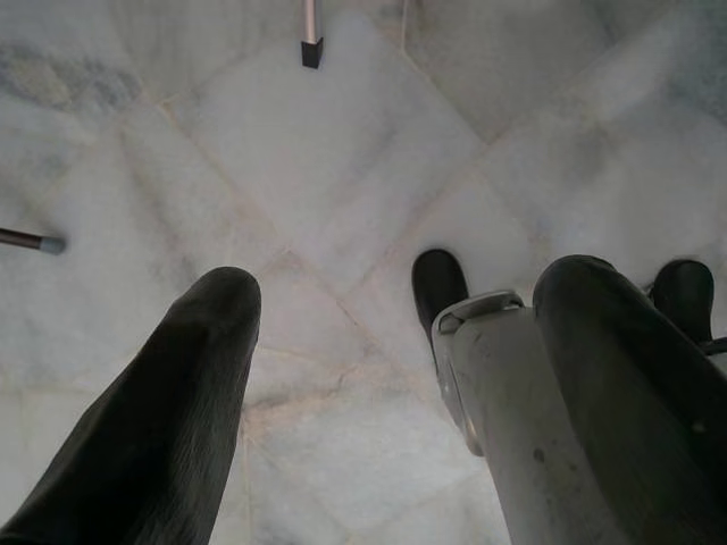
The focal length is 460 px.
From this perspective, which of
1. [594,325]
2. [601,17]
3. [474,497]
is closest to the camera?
[594,325]

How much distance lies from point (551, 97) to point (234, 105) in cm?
40.5

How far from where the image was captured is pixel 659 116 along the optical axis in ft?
1.829

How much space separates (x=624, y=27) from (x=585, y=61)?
5.7 cm

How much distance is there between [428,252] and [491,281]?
0.090m

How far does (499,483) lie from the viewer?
143mm

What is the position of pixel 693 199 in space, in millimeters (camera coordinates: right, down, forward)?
(405, -96, 567)

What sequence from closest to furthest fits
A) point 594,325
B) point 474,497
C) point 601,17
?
point 594,325 → point 601,17 → point 474,497

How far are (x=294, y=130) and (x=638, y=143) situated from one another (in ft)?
1.424

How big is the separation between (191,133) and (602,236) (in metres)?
0.555

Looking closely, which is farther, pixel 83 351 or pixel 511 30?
pixel 83 351

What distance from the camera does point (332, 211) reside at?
23.75 inches

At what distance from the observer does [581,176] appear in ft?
1.883

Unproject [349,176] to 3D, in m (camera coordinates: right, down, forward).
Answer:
(-0.025, -0.130, 0.595)

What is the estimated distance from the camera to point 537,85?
1.847 ft

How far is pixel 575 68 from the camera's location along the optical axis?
557mm

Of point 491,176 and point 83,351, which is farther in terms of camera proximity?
point 83,351

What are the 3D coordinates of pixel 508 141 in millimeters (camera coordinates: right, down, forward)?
(176, -170, 574)

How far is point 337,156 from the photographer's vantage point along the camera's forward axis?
59.3 cm

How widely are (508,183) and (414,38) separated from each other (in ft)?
0.714

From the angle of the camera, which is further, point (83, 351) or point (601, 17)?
point (83, 351)

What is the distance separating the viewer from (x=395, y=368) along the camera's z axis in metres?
0.620

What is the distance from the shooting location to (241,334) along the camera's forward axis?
0.084 m
